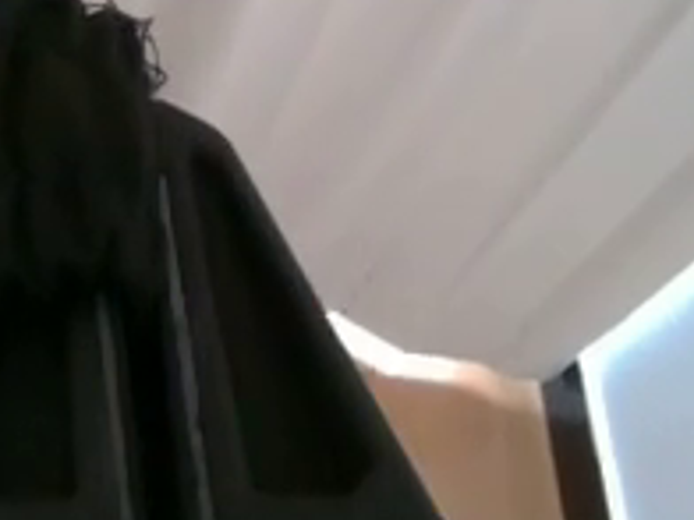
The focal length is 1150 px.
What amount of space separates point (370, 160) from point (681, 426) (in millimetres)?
479

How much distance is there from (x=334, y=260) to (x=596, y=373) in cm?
39.9

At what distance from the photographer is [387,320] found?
1.52 m

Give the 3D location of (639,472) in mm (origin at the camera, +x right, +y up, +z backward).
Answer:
(319, -241, -1488)

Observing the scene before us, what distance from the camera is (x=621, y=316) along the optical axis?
1525mm

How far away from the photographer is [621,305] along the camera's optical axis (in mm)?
1499

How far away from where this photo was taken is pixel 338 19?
1057mm

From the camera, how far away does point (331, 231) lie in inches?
52.76

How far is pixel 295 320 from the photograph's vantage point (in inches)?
4.40

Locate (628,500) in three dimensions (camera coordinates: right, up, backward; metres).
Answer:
(0.310, -0.276, -1.501)

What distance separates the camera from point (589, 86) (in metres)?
1.16

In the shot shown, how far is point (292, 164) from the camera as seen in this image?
123.3 cm

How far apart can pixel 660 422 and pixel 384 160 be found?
1.562 ft

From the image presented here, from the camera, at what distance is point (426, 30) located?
1078mm

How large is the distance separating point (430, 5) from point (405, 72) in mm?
88

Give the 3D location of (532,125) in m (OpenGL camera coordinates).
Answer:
(0.171, 0.133, -1.204)
